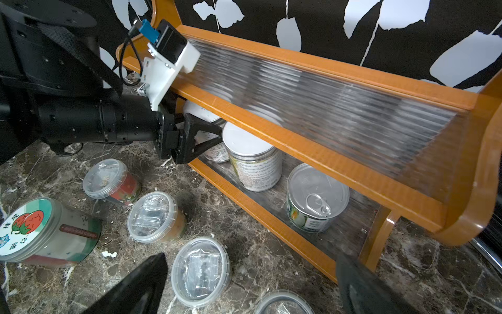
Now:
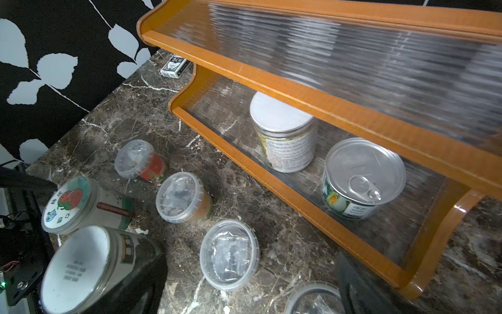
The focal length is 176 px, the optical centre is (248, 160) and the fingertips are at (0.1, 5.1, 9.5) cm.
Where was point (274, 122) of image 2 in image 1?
[242, 147]
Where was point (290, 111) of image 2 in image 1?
[257, 138]
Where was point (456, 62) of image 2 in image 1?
[387, 106]
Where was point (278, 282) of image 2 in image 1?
[248, 296]
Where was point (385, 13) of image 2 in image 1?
[333, 67]
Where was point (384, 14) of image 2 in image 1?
[332, 68]
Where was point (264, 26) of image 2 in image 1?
[238, 65]
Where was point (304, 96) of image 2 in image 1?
[266, 129]
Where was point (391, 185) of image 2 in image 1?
[339, 202]
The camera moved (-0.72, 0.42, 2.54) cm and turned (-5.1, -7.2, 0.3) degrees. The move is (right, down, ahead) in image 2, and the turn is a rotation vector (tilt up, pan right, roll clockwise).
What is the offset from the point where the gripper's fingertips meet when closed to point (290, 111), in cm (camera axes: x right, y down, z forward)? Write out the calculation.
Match in image 1: (257, 138)
Lens distortion: small, but non-square pixels can throw off triangulation
Depth ≈ 20.0 cm
Right of the camera ≈ 4.8 cm
Down from the camera ≈ -5.2 cm
Offset = (right, down, depth) − fingertips = (4.8, -5.2, 20.0) − (0.1, 5.1, 9.5) = (4.7, -10.3, 10.5) cm
Is that point where the fingertips would close? no
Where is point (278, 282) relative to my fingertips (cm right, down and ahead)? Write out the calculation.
Match in image 1: (248, 296)
Lens distortion: small
With the camera's turn undone = (248, 296) rotated by (5.1, 7.2, -0.3) degrees = (270, 273)
Disparity in y = 273 − 282 = -9 px, too small to triangulate
Depth ≈ 22.7 cm
Right of the camera ≈ 3.9 cm
Down from the camera ≈ 14.6 cm
Offset = (right, down, depth) − fingertips = (3.9, 14.6, 22.7) − (0.1, 5.1, 9.5) = (3.8, 9.5, 13.2) cm
Is that point where the fingertips would close? no
